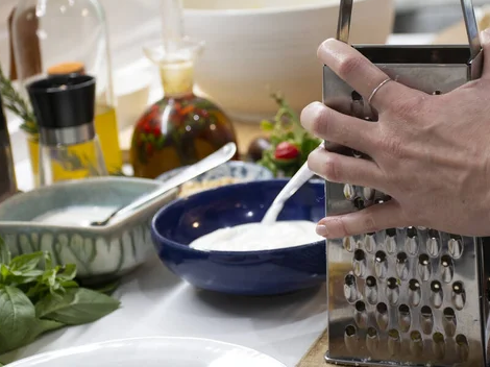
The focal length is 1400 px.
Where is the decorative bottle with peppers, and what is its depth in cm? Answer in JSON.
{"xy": [177, 117], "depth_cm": 140.3}
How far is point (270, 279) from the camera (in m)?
1.140
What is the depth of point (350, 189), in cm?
105.9
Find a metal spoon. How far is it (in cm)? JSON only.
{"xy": [176, 180], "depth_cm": 125.3}
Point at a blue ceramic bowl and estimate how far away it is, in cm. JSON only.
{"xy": [240, 263], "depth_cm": 113.1}
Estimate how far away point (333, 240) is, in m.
1.079
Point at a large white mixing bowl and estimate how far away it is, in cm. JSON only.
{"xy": [274, 35], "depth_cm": 158.0}
